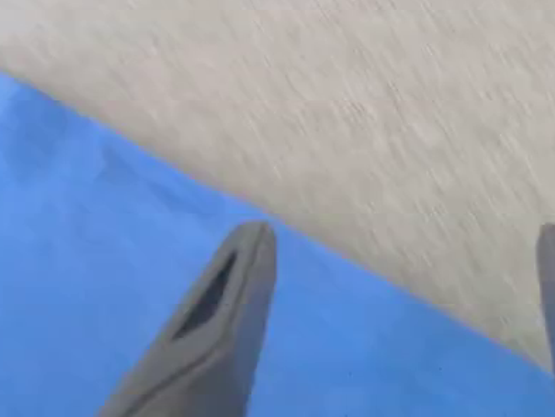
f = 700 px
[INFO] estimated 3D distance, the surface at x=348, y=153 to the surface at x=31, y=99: 0.109 m
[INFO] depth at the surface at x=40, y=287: 0.197 m
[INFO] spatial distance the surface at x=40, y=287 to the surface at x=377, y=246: 0.090 m
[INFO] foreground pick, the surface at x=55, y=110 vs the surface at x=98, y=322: the surface at x=98, y=322
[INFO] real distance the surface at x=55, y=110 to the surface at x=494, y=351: 0.152 m
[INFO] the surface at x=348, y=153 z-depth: 0.184 m
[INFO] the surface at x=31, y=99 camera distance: 0.233 m
